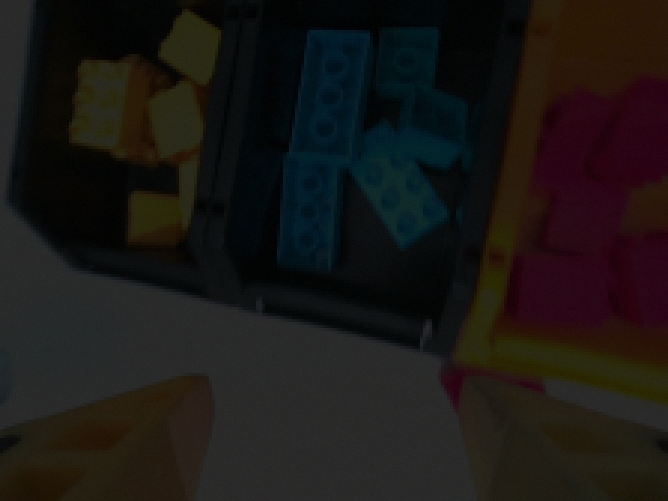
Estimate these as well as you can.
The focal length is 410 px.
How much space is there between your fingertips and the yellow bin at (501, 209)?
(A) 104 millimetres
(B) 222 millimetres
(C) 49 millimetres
(A) 104 millimetres
